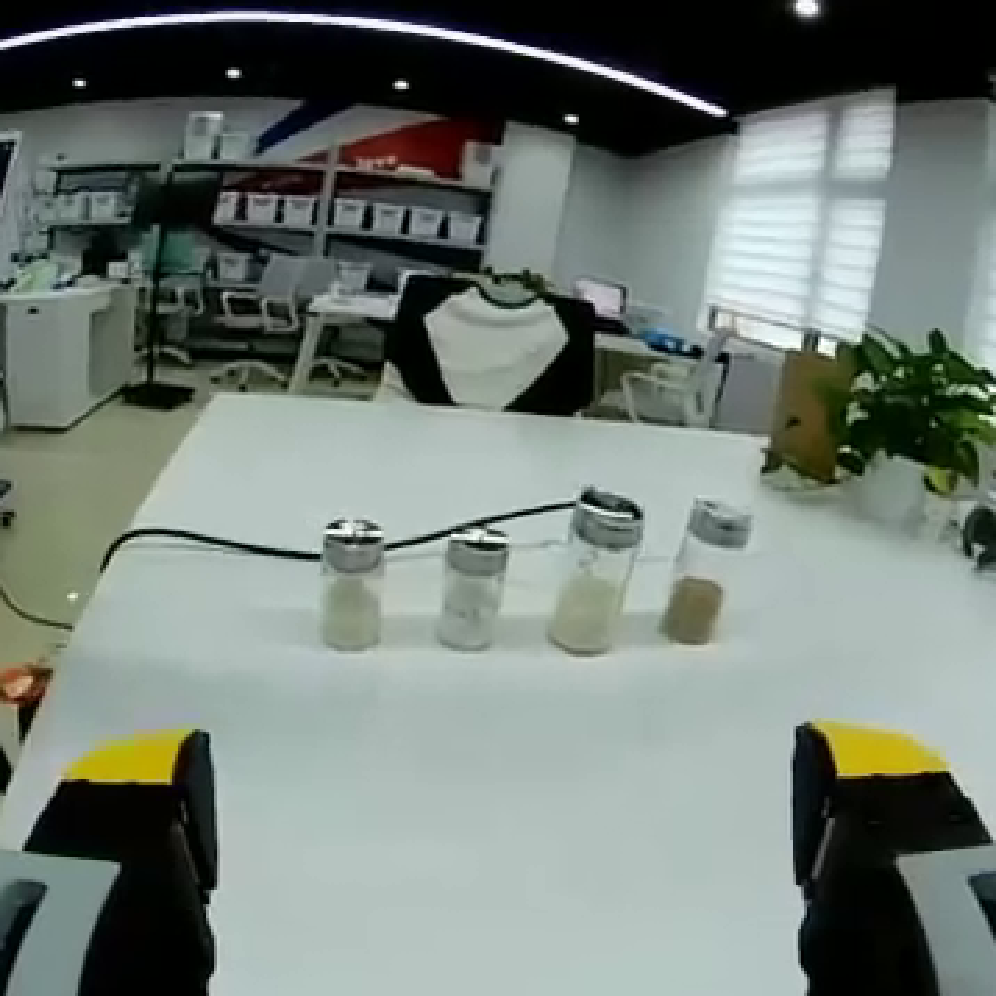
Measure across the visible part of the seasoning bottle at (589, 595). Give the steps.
Physical span: about 13.0 cm
Endpoints: (575, 653), (614, 496)
Apparent span = sqrt((614 - 575)^2 + (653 - 496)^2) = 162 px
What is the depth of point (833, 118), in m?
2.70
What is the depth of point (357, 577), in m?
0.39
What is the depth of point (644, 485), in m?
0.89
